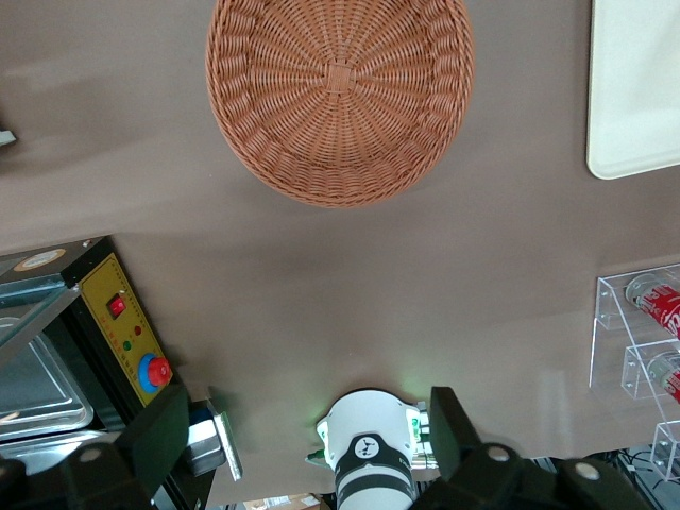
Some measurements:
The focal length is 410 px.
Q: Can the camera see the tray right now? Yes or no?
A: yes
Q: Find the yellow panel and give the pixel.
A: (123, 330)
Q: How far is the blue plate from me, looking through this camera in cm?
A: can't see any blue plate
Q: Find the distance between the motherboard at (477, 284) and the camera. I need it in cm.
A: can't see any motherboard
Q: Find any basket. Give the pixel, then the depth in cm.
A: (340, 91), 49.6 centimetres
